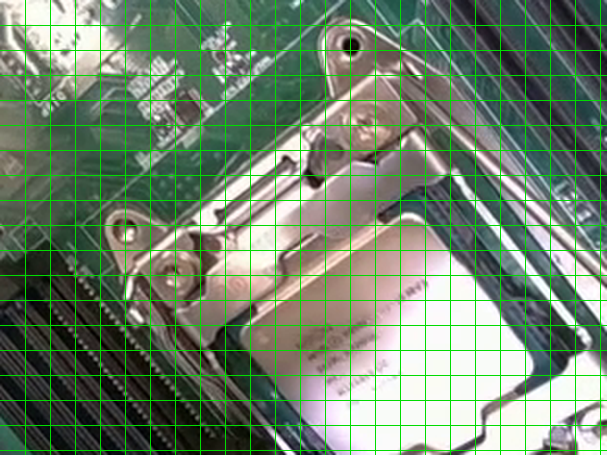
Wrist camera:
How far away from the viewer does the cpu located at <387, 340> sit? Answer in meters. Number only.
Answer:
0.147
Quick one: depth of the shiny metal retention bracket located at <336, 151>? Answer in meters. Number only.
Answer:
0.142
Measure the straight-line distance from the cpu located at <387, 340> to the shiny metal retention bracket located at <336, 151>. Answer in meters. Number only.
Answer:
0.036
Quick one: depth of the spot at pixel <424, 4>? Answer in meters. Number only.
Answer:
0.138
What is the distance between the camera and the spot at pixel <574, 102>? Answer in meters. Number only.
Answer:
0.137
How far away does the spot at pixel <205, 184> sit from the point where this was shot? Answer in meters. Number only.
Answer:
0.151
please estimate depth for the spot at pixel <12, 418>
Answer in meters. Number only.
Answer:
0.168
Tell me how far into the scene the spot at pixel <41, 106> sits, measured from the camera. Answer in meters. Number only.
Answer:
0.151
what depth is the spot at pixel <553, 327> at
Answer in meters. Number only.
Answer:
0.145
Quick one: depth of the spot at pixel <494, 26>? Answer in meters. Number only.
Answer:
0.135
